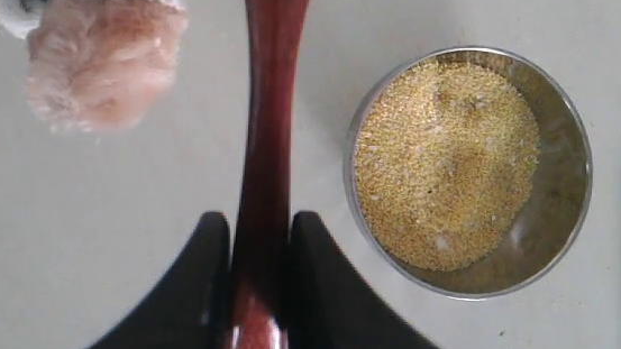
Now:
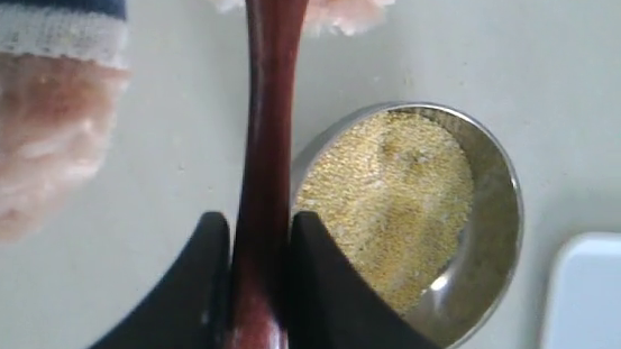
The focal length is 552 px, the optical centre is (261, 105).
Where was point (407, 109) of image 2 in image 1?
[456, 56]
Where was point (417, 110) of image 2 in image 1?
[467, 57]
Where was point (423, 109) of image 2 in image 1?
[473, 54]
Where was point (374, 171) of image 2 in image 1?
[432, 117]
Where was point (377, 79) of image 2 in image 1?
[431, 42]
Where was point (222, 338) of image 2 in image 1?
on the gripper
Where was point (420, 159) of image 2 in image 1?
[478, 105]
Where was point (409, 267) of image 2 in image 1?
[483, 210]
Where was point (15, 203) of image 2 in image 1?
[114, 95]
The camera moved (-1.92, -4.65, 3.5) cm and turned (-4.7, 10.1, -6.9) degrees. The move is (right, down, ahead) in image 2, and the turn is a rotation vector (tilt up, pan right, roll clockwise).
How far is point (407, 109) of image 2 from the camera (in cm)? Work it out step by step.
Match in image 1: (456, 56)
Lens distortion: small
Corrected for the turn = (456, 56) rotated by (4.7, -10.1, 6.9) degrees = (360, 31)
Parallax in y = 31 - 109 = -78 px
Pixels from centre = 31 - 105 = -74 px
Depth = (focal length * move down - pixels from centre * move ahead) / parallax = (552 * (-4.65) - (-74) * 3.5) / (-78) = (-2566.8 - (-259)) / (-78) = -2307.8 / (-78) = 29.6 cm
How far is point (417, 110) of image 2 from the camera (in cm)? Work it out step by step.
Match in image 1: (467, 57)
Lens distortion: small
Corrected for the turn = (467, 57) rotated by (4.7, -10.1, 6.9) degrees = (370, 33)
Parallax in y = 33 - 110 = -77 px
Pixels from centre = 33 - 105 = -72 px
Depth = (focal length * move down - pixels from centre * move ahead) / parallax = (552 * (-4.65) - (-72) * 3.5) / (-77) = (-2566.8 - (-252)) / (-77) = -2314.8 / (-77) = 30.1 cm
